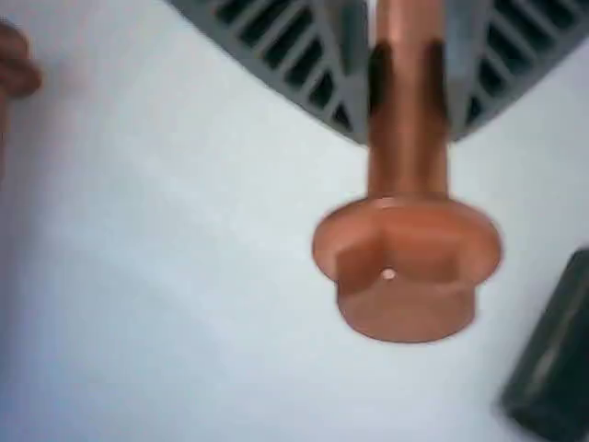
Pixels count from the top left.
range to the spot at pixel <580, 98>	0.17 metres
range to the spot at pixel <525, 180>	0.18 metres
range to the spot at pixel <581, 111>	0.17 metres
range to the spot at pixel <568, 75>	0.17 metres
range to the spot at pixel <516, 177>	0.18 metres
